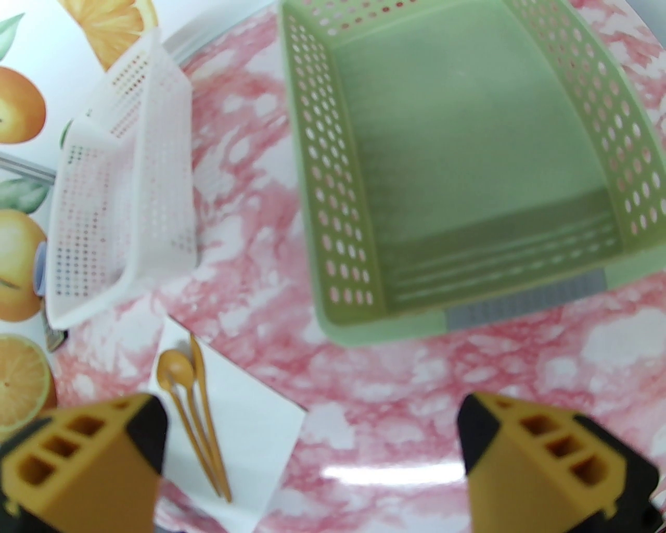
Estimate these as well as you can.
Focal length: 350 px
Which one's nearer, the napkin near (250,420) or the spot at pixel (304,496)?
The spot at pixel (304,496)
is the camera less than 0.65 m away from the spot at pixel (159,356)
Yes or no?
Yes
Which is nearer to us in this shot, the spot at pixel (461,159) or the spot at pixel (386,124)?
The spot at pixel (461,159)
